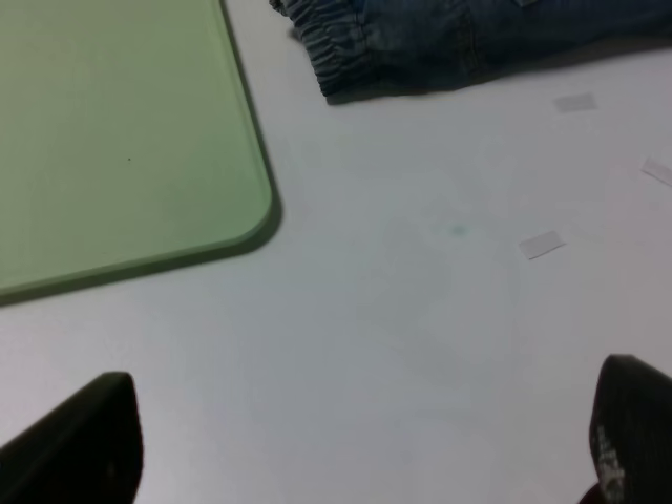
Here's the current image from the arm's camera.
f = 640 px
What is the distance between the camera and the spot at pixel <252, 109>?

45.3 cm

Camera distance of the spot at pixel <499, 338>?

37.0 cm

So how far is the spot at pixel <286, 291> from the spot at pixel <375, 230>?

7.1 cm

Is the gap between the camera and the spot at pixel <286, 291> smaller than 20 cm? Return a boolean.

false

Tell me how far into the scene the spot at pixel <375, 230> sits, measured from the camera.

40.6 cm

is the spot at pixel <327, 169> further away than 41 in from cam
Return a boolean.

false

